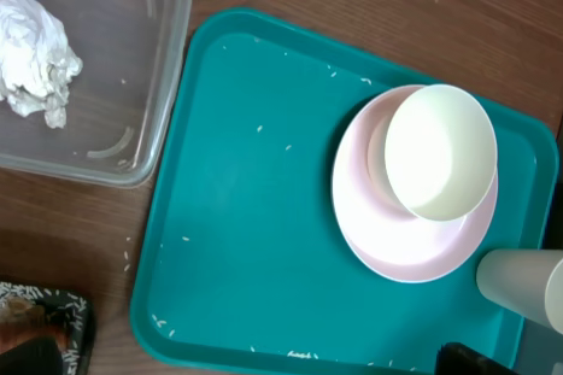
<question>Say how far the tool tip is from the bowl at (439, 138). Use m.</question>
<answer>roughly 0.364 metres</answer>
<question>By how much, and which way, is the white tissue at (29, 64) off to the side of the gripper, in m?</question>
<answer>left: 0.145 metres</answer>
<question>Looking through the wrist camera, do I go up or down to face the white tissue at (29, 64) head-on?</question>
<answer>up</answer>
<question>Side of the cup at (541, 282) with respect to the end effector: left or right?</question>
<answer>right</answer>
